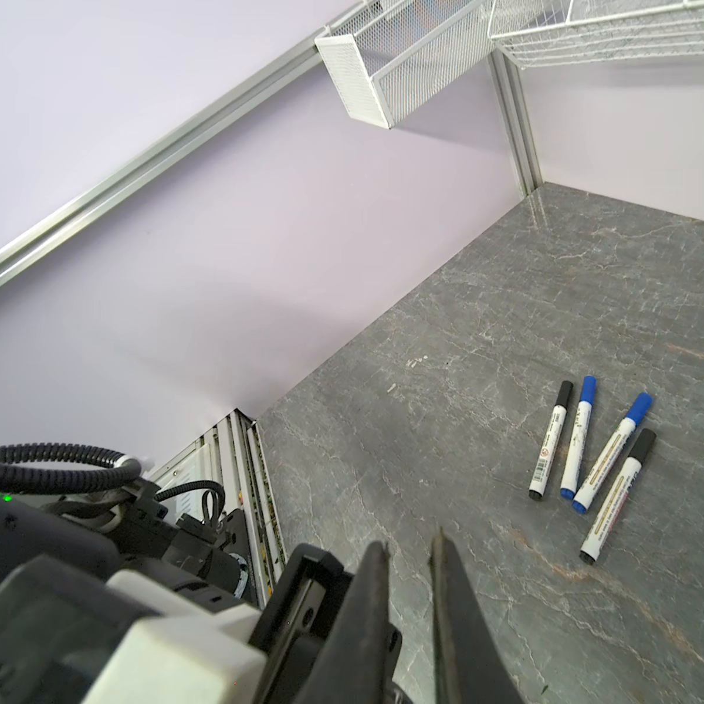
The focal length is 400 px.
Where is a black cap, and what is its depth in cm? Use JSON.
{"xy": [645, 438], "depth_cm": 39.3}
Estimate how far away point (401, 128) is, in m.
0.655
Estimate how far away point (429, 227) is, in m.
0.747
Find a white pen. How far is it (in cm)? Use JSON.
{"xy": [540, 477], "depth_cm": 41.3}
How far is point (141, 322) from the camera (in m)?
0.603
